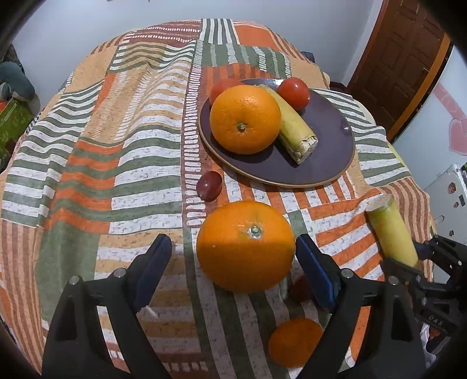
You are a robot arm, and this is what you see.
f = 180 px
To bring the small dark red fruit seen at (x=210, y=183) horizontally closer to the tomato seen at (x=294, y=91), is moving it leftward in the image the wrong way?

yes

With x counting up from the image's left edge, would assigning the tomato seen at (x=294, y=91)'s x to the small dark red fruit seen at (x=210, y=183) by mistake give an x that is too large or too small?

too large

